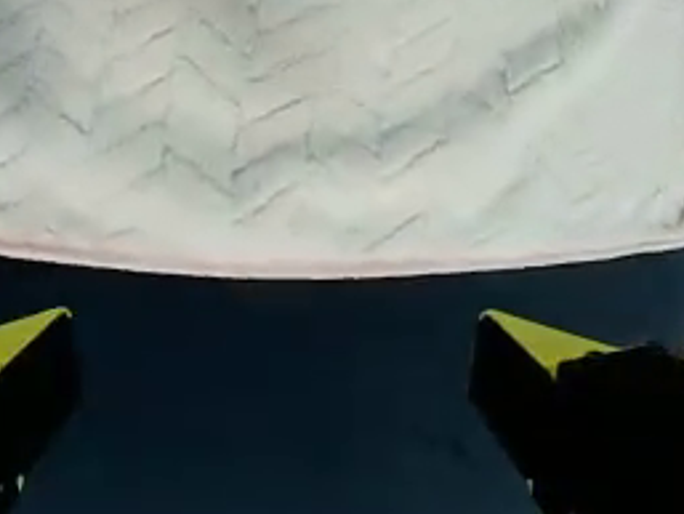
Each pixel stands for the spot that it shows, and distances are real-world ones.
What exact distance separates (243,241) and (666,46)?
0.727 feet

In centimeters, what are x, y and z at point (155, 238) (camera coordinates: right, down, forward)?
(-6.5, -0.5, 19.1)

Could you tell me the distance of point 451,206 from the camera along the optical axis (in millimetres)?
219

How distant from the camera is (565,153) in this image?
9.01 inches

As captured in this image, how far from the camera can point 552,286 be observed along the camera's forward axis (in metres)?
0.258

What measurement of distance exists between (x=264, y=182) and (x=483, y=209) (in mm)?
90

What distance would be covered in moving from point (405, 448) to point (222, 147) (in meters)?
0.169

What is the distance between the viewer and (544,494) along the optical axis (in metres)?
0.085

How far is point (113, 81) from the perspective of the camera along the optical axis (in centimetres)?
17.0

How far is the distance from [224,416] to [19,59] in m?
0.161

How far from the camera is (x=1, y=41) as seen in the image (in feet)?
0.506

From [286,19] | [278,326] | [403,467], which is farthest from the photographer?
[403,467]

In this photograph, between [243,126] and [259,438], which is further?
[259,438]

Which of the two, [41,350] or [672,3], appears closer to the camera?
[41,350]

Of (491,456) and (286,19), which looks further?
(491,456)

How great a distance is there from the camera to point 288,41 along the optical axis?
18.2cm

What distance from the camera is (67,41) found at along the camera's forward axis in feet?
0.529

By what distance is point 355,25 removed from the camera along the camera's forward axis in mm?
186

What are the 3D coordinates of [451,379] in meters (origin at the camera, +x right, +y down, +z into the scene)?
(0.051, 0.058, 0.256)

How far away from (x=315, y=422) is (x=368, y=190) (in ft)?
0.349

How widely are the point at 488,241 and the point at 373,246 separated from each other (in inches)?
2.02

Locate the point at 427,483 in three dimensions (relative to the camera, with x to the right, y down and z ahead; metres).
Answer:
(0.046, 0.120, 0.276)

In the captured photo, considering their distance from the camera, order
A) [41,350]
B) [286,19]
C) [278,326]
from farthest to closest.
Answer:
[278,326] → [286,19] → [41,350]
